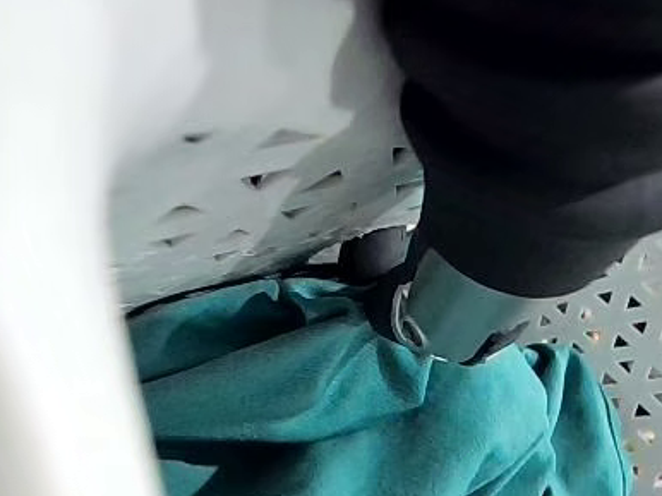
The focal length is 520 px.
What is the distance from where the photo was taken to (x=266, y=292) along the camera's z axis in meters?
0.137

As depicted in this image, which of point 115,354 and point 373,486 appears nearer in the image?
point 115,354

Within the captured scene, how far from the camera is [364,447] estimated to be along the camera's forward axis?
120 millimetres

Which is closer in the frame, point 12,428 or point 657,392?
point 12,428

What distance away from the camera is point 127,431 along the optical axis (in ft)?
0.208

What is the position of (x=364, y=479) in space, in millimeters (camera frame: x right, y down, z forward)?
(7, 51, 117)

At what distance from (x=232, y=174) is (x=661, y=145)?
53 millimetres

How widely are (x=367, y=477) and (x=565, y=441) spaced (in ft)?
0.406

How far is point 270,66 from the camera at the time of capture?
59mm

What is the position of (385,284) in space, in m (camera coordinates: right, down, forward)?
(0.012, 0.008, 0.119)

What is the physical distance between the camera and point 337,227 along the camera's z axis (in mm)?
123

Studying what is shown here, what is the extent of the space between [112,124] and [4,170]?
0.011 meters

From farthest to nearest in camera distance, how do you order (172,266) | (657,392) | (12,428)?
(657,392)
(172,266)
(12,428)

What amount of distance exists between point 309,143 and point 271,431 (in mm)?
67

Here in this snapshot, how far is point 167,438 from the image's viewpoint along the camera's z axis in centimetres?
11.2

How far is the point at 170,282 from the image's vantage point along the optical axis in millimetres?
111

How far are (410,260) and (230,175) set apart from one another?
0.041 meters

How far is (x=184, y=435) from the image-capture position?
113 mm

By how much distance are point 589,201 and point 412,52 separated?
27 millimetres

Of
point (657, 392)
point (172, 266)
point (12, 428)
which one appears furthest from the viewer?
point (657, 392)

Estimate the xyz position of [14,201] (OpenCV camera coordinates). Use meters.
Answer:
(-0.029, -0.004, 0.048)

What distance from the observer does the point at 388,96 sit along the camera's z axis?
7.4cm

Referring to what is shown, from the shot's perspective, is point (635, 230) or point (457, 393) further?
point (457, 393)
